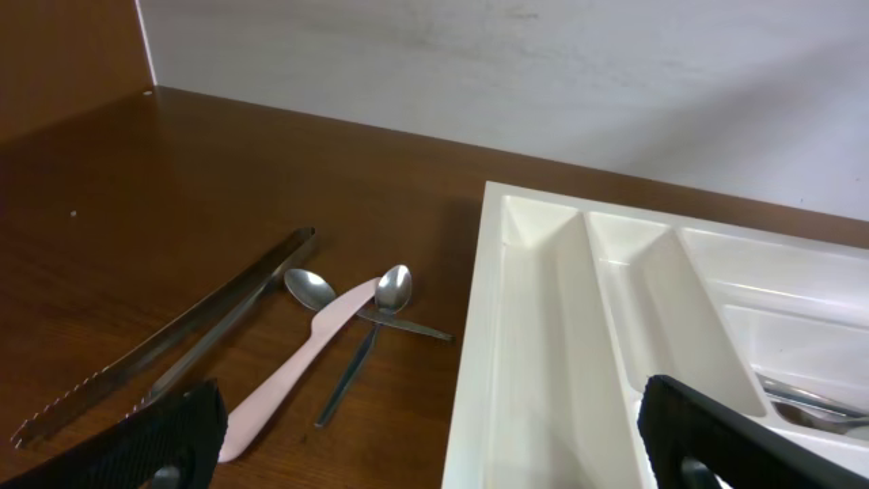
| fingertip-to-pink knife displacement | 11 centimetres left, 13 centimetres down, 11 centimetres forward |
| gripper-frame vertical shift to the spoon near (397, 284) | 10 centimetres down |
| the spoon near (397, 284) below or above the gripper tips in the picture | above |
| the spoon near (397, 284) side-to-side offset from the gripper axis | 3 centimetres left |
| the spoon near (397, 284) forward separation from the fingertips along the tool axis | 21 centimetres |
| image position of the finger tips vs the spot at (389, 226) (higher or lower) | lower |
